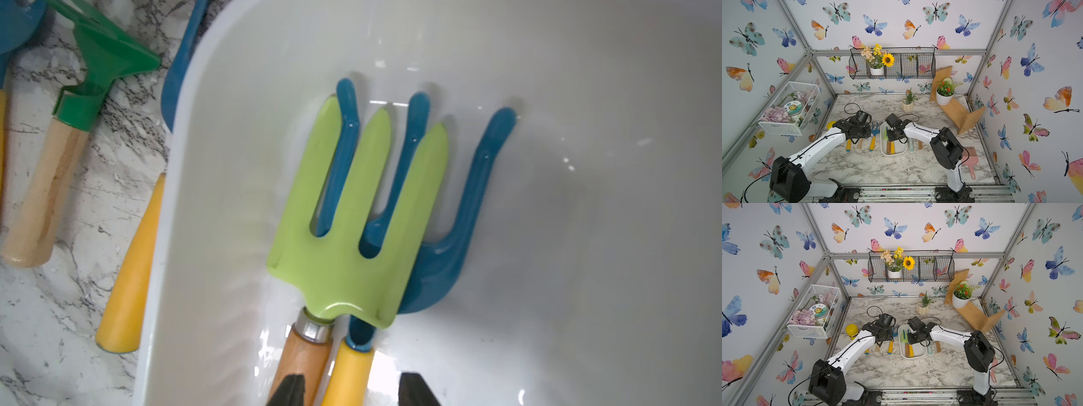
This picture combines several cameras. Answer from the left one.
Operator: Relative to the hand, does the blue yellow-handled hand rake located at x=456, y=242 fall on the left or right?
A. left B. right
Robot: B
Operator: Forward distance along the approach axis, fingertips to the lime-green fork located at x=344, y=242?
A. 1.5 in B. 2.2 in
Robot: B
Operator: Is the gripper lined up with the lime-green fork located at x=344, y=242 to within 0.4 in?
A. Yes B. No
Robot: B
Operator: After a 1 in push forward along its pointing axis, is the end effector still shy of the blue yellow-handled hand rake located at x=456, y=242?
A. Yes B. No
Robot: A
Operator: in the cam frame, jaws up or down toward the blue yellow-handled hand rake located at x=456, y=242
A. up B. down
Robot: A
